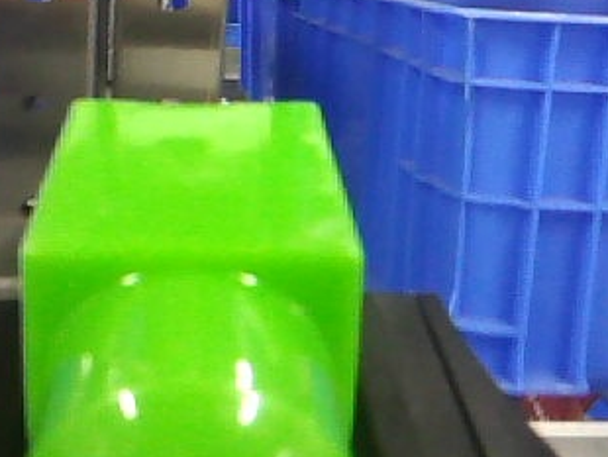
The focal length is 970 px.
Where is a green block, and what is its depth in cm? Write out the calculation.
Position in the image: (189, 197)
Endpoints: (23, 347), (359, 350)
Span in pixels = √((359 - 23)² + (350 - 347)²) = 336 px
Actual span ≈ 3.0 cm
Depth = focal length × actual span / span in pixels = 970 × 3.0 / 336 = 8.7 cm
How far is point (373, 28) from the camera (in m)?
0.479
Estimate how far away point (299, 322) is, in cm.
8.6
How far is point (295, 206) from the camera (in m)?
0.093
